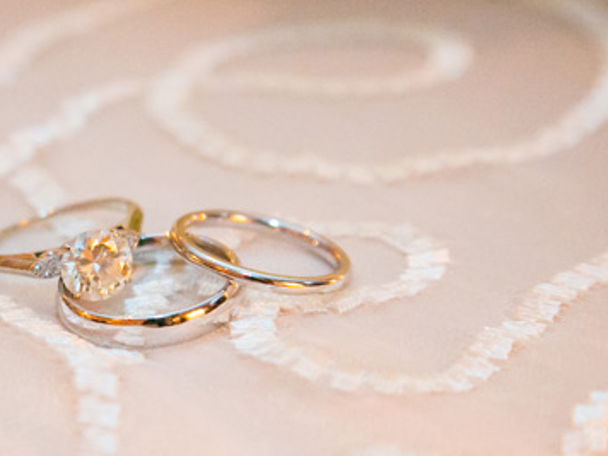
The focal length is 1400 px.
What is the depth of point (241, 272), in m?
0.157
